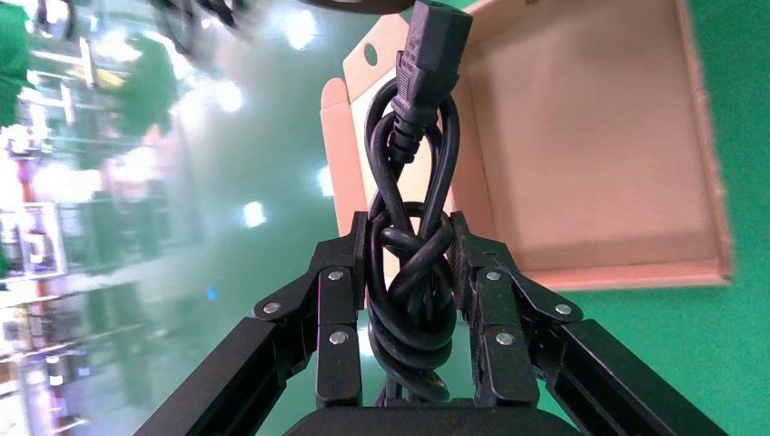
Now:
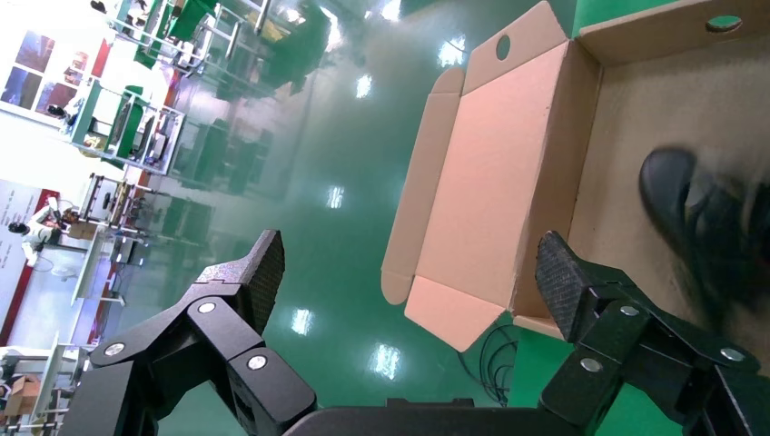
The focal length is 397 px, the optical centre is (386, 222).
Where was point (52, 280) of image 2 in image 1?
out of view
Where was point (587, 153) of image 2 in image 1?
[478, 127]
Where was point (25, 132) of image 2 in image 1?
out of view
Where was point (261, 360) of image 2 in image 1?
on the gripper
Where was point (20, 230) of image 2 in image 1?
out of view
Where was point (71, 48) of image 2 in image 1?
out of view
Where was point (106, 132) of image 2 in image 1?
out of view
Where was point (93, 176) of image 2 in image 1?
out of view
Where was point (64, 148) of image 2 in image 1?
out of view
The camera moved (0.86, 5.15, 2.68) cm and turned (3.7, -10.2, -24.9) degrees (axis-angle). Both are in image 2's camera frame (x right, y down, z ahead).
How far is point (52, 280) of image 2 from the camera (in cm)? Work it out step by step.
Same point in image 1: out of view, so can't triangulate
Depth ≈ 524.1 cm
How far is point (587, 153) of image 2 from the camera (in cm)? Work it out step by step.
Same point in image 1: (478, 127)
Lens distortion: small
Without the rotation = (478, 127) rotated by (-3.7, 10.2, 24.9) degrees = (582, 213)
Parallax in y = 213 − 153 = 60 px
Pixels from centre = 213 − 222 = -9 px
Depth = (focal length × move down − pixels from centre × move ahead) ÷ parallax = (397 × 5.15 − (-9) × 2.68) ÷ 60 = (2044.55 − (-24.12)) ÷ 60 = 2068.67 ÷ 60 = 34.5 cm
